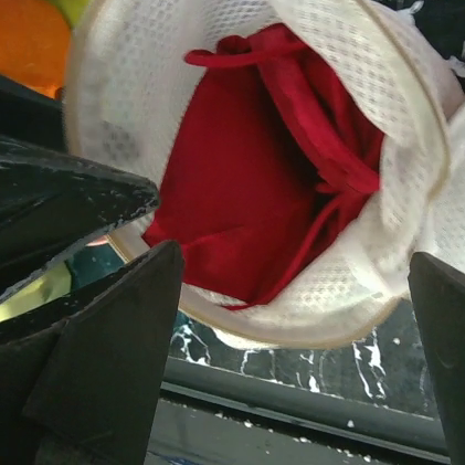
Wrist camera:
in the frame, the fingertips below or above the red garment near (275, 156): below
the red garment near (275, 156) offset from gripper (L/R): left 7 millimetres
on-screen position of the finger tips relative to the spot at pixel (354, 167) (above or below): below
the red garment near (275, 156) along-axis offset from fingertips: 63 millimetres
